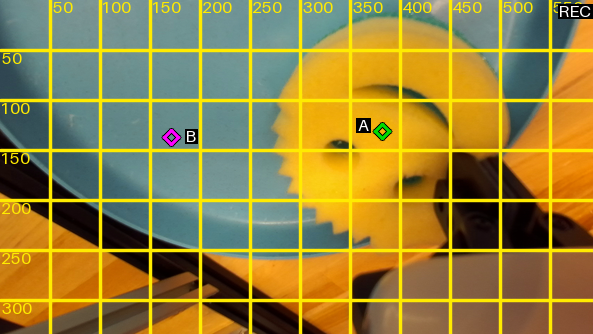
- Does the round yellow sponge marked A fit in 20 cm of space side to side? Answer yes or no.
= Yes.
